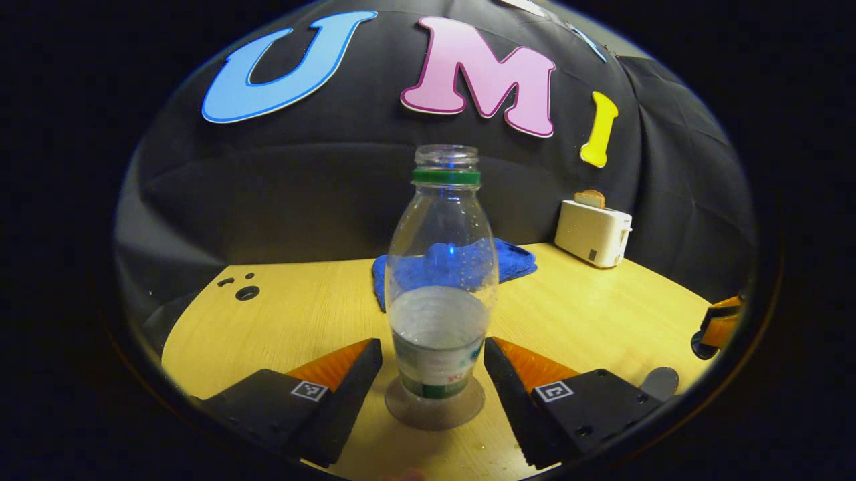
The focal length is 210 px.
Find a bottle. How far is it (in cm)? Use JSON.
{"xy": [441, 278], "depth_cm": 9.5}
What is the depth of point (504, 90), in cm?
31.3
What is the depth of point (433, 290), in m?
0.10
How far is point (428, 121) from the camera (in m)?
0.34
